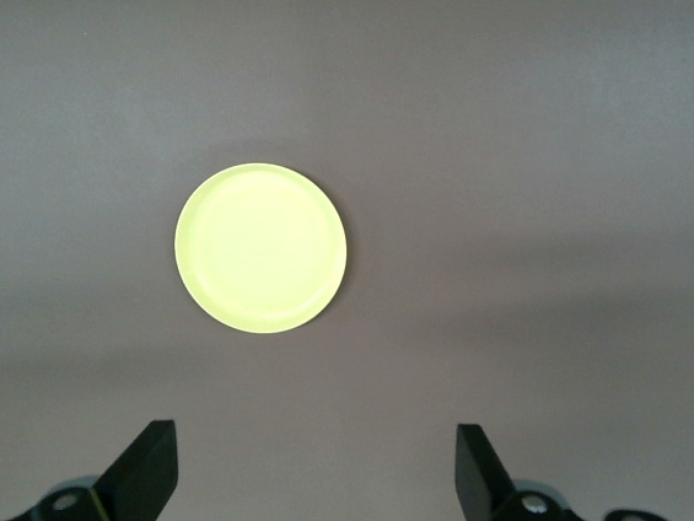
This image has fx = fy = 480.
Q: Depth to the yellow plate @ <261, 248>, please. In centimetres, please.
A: It's 53.0 centimetres away.
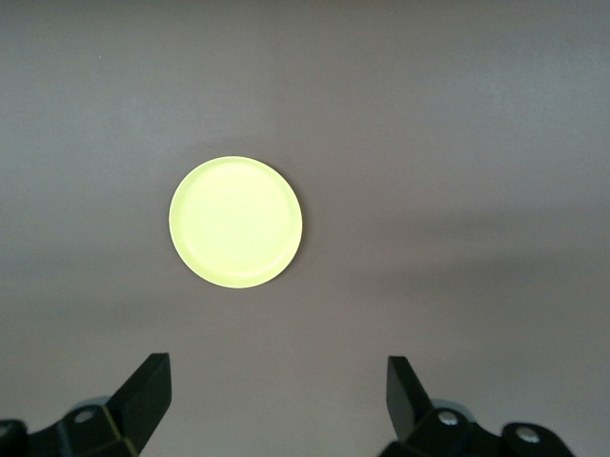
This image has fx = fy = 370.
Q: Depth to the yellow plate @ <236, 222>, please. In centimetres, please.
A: It's 52.9 centimetres away.
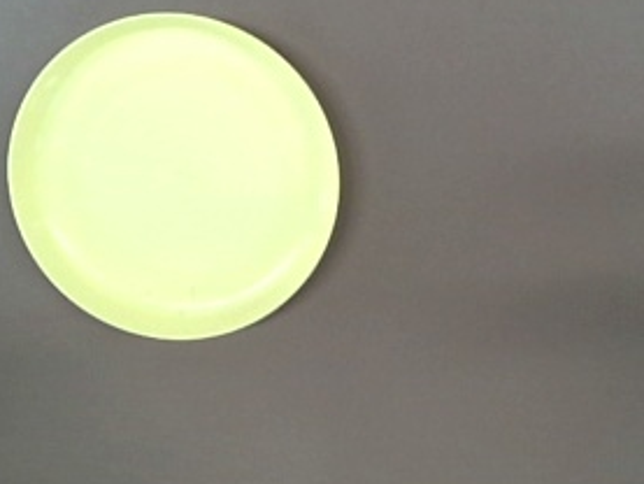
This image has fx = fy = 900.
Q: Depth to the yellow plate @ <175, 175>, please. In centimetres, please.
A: It's 52.4 centimetres away.
